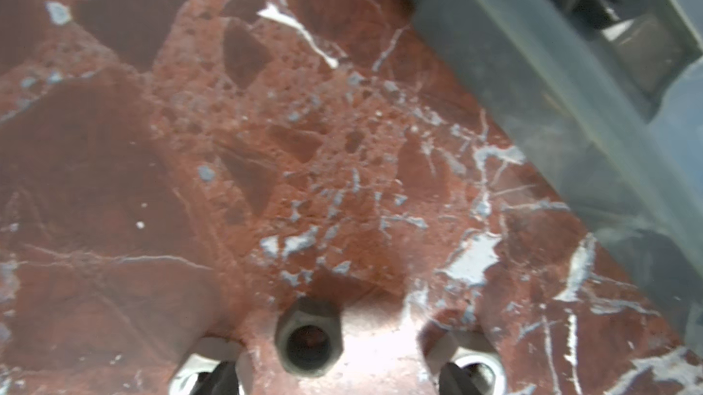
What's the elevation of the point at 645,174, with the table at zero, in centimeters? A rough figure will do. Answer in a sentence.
Measured up from the table, the point at 645,174 is at 5 centimetres.
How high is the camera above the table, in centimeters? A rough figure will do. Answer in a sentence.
The lens's height over the table is 11 centimetres.
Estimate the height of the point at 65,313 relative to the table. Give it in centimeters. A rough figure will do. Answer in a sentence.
The point at 65,313 is 0 centimetres above the table.
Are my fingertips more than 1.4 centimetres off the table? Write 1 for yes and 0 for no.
1
